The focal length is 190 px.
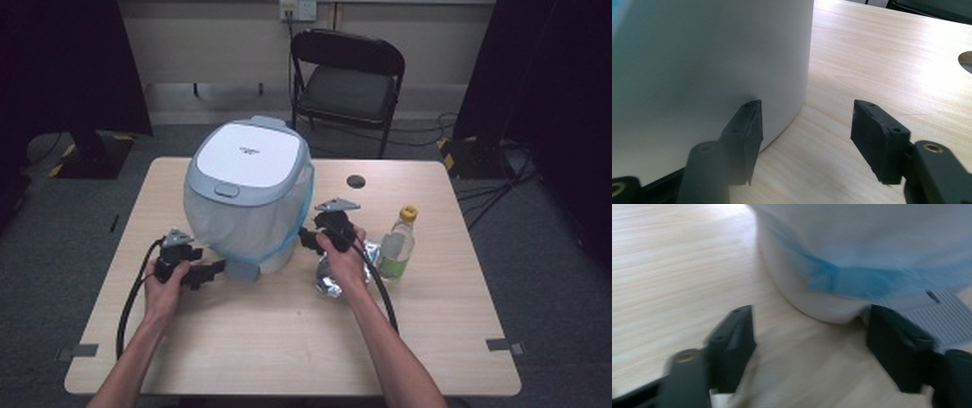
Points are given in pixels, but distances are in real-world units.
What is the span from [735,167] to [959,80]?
239 millimetres

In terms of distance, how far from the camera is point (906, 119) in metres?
0.17

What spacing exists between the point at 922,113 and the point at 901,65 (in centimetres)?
6.6

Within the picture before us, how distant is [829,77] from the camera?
0.674ft

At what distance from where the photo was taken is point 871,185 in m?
0.14

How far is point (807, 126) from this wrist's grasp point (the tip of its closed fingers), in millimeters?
59

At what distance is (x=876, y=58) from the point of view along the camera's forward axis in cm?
22.3

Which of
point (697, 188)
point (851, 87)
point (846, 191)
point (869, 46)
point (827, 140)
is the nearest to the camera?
point (697, 188)

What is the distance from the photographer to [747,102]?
10.2 cm

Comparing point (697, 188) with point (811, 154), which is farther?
point (811, 154)

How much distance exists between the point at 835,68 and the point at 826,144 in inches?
3.83

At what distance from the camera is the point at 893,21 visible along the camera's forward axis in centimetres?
27.2

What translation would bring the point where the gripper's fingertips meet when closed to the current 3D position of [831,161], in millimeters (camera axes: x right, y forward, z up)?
(23, 36, -41)

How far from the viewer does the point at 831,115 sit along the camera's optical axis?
0.18 m

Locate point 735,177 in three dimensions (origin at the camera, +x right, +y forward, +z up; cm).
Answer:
(-2.3, 7.4, -3.1)

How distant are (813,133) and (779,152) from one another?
3.4 centimetres

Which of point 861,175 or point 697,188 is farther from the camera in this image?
point 861,175

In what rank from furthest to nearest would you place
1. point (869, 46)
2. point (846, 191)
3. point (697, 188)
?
point (869, 46), point (846, 191), point (697, 188)

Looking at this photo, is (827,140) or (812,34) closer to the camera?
(827,140)

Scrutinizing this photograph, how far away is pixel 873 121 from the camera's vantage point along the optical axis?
82mm

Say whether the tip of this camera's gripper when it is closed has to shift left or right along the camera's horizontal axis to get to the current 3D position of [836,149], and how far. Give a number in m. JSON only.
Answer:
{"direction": "right", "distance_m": 0.029}

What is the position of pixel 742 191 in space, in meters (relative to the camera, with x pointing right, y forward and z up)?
(-0.037, 0.137, -0.067)

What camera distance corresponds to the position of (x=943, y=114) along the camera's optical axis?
0.17 m

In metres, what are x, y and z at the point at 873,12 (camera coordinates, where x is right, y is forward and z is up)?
(0.130, 0.290, 0.141)

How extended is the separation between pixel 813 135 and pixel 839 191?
0.159 feet

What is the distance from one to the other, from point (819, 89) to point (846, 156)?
0.07m

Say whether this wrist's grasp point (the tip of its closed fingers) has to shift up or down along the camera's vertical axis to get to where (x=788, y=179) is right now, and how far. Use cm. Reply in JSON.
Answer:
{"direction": "down", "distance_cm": 5.3}
